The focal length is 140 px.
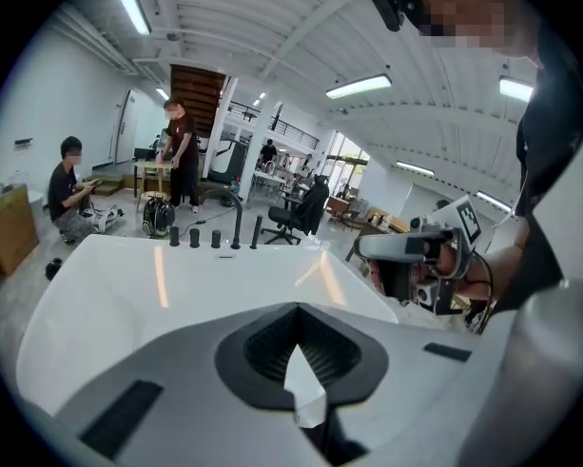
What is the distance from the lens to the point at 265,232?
2081 mm

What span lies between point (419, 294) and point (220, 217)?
231.4cm

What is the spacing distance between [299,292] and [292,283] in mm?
88

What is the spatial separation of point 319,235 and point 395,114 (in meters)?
2.508

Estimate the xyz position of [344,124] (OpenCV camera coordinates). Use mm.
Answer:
(1301, -2726, 2938)

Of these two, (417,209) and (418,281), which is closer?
(418,281)

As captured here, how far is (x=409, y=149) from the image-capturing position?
2605mm

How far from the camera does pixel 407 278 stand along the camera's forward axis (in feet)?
0.506

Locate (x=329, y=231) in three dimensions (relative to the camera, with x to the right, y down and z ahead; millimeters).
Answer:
(869, -44, 3217)

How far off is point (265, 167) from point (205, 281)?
9.402 ft

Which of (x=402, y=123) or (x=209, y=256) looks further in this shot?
(x=402, y=123)

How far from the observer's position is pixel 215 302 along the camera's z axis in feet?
2.274

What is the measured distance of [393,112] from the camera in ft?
5.094

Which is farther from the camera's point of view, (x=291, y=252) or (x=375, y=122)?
(x=375, y=122)

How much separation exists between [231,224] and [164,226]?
92.6 cm

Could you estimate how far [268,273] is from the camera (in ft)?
2.614

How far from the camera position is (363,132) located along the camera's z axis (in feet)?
9.883

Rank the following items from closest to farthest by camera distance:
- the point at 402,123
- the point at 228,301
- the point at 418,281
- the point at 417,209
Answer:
the point at 418,281 < the point at 228,301 < the point at 402,123 < the point at 417,209

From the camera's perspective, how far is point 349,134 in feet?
10.475

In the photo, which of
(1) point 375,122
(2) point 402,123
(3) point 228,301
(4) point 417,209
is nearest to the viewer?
(3) point 228,301

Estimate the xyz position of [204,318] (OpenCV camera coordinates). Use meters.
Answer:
(-0.495, 0.476, 0.676)

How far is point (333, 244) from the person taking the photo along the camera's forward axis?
2629 mm

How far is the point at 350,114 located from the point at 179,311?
12.038 feet
